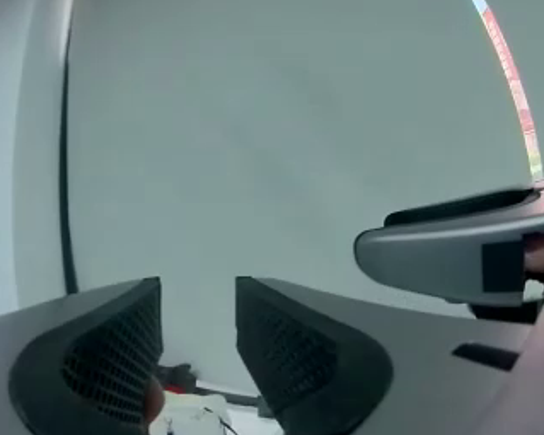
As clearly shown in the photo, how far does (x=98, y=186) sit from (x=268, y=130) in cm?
73.0

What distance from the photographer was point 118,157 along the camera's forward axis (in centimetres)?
86.1

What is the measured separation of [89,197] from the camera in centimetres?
91.0

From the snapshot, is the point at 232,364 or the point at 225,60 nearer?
the point at 225,60

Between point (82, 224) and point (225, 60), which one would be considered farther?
point (82, 224)

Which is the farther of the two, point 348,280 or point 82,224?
point 82,224

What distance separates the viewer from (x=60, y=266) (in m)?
0.941

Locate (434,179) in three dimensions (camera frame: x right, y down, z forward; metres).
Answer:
(0.446, -0.082, 0.692)

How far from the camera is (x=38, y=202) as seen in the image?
32.17 inches

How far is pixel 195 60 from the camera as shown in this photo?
756 mm

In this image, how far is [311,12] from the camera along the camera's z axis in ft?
2.218

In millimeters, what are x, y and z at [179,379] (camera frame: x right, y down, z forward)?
(-267, 549, 790)

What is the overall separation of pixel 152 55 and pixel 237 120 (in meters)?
0.465

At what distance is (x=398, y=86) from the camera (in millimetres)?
675

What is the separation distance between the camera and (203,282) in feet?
2.760

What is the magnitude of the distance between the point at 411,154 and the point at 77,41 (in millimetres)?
1509

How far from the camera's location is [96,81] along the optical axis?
0.842 meters

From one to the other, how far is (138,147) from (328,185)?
66.9cm

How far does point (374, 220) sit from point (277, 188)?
28.2 cm

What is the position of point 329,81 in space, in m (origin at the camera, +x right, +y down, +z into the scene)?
(0.187, -0.386, 0.702)

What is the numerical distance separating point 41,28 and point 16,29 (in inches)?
6.72
